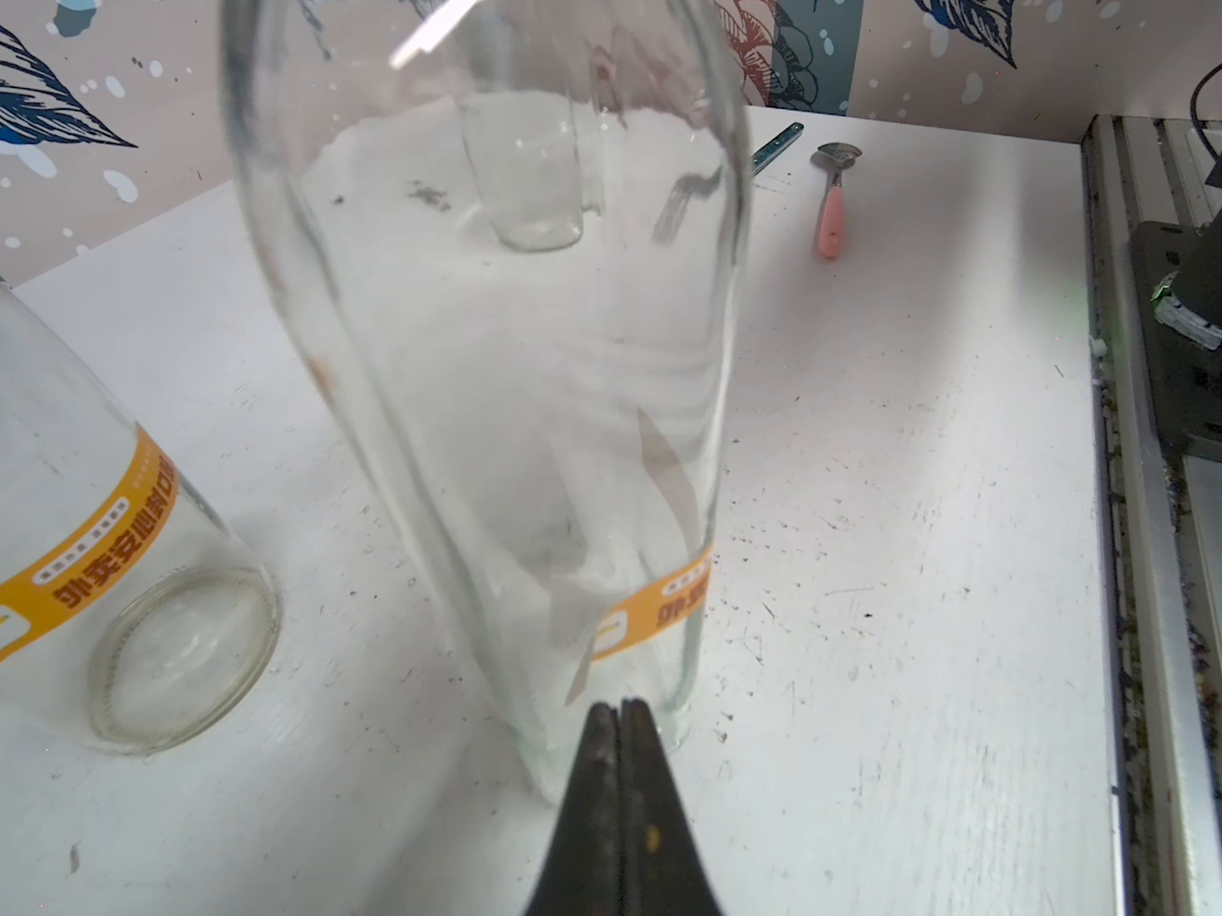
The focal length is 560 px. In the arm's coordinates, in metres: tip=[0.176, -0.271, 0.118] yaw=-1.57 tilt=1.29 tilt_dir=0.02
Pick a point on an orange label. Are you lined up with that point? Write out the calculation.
Orange label: at (46, 595)
Going straight down, the gripper lands at: (643, 868)
Error right in the picture ≈ -0.148 m
Error up in the picture ≈ 0.039 m
Picture right, in the arm's axes = (cos(yaw), sin(yaw)) = (cos(-1.57), sin(-1.57)) = (0.001, -1.000)
Picture up, in the arm's axes = (-sin(yaw), cos(yaw)) = (1.000, 0.001)
Move = error right × picture right + error up × picture up = -0.148 × (0.001, -1.000) + 0.039 × (1.000, 0.001) = (0.039, 0.148) m
New position = tip + move = (0.176, -0.271) + (0.039, 0.148) = (0.215, -0.123) m
Length of the move = √(0.039² + 0.148²) = 0.153 m
Lined up (within 0.02 m)? 0.153 ≥ 0.02, so no
